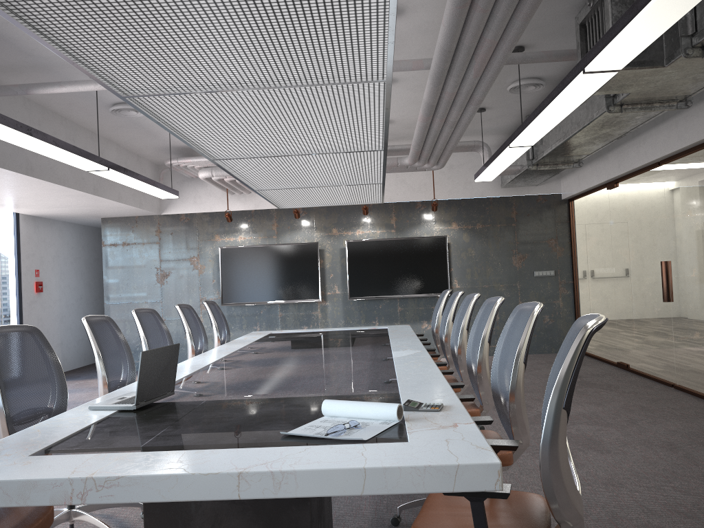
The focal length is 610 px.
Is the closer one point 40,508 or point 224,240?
point 40,508

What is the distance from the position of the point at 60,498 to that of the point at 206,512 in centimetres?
55

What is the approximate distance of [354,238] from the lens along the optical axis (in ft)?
32.3

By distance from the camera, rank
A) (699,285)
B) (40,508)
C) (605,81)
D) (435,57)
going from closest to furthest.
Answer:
(40,508)
(605,81)
(435,57)
(699,285)

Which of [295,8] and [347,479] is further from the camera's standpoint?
[295,8]

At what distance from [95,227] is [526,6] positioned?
402 inches

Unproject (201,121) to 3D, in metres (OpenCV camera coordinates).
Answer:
(-0.90, -0.85, 3.64)

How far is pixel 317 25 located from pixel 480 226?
25.4 feet

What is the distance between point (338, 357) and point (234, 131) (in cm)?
182

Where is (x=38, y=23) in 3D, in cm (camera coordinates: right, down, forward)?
(-114, -88, 222)

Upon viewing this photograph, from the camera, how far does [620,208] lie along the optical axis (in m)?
7.74

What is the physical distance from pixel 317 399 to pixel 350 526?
0.82 meters

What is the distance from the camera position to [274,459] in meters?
1.99

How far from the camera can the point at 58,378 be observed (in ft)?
11.5

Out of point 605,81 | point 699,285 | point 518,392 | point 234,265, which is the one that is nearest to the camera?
point 518,392

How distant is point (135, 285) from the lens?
1000 cm

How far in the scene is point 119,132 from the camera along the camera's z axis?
7.80 meters

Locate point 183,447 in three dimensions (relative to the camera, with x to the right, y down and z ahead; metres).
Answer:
(-0.61, 0.67, 2.21)

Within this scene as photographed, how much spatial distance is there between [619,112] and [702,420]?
8.80 ft

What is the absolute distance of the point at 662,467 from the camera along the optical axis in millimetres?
3983

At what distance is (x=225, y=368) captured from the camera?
14.0ft

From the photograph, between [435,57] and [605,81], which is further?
[435,57]

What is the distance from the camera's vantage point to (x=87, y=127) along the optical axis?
295 inches
